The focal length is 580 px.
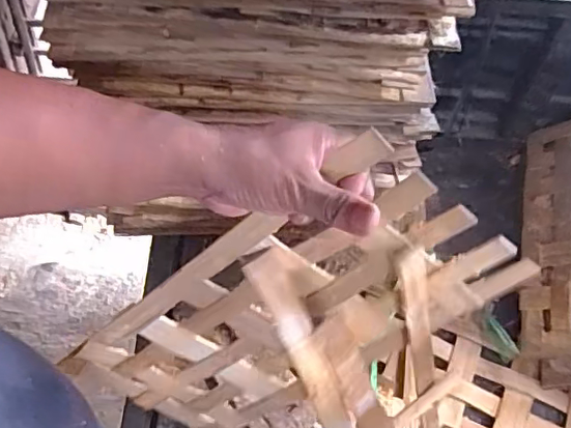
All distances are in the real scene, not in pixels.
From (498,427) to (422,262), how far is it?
45.8cm

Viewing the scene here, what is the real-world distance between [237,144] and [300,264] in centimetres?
15.8

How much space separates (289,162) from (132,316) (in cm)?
27.9

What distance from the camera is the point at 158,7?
2.148 ft

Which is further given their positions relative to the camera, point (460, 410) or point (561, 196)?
point (561, 196)

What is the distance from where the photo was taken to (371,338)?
22.89 inches

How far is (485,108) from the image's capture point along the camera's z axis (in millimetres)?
1091

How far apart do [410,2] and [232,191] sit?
0.36m

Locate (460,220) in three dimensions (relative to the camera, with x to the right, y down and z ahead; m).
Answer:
(0.136, 0.005, 0.469)

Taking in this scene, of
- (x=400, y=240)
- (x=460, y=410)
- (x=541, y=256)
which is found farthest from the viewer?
(x=541, y=256)

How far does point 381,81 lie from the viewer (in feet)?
2.37

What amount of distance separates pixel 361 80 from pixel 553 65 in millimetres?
470

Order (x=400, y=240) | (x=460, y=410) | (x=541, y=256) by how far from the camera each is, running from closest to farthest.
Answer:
(x=400, y=240), (x=460, y=410), (x=541, y=256)

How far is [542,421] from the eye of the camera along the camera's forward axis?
0.84 meters

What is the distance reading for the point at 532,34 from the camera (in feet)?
3.17

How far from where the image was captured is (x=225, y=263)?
1.667 ft

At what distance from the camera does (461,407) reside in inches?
32.81

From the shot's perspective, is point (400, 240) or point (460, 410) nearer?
point (400, 240)

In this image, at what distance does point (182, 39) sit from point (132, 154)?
1.149 ft

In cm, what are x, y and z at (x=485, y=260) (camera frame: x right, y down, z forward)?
(16.5, 4.0, 49.8)

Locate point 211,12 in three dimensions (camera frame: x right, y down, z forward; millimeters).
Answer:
(-87, -229, 659)

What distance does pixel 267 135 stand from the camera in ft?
1.29
